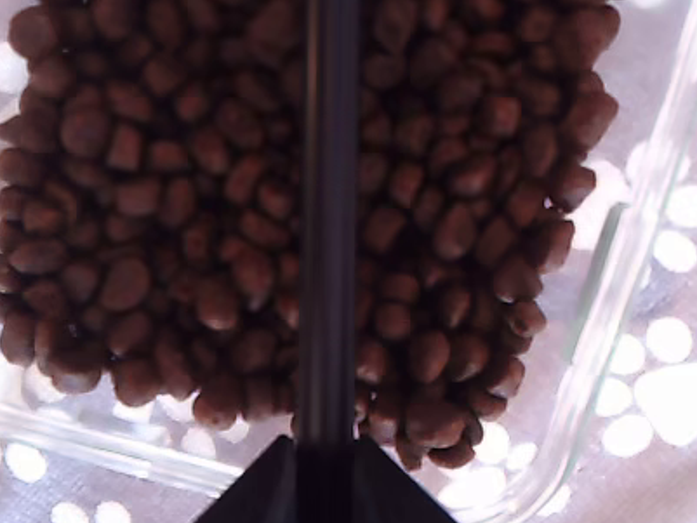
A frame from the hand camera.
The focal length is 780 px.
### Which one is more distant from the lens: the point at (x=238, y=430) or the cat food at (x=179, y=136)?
The point at (x=238, y=430)

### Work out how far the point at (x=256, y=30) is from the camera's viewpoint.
Around 139 millimetres

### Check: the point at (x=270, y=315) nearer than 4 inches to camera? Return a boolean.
False

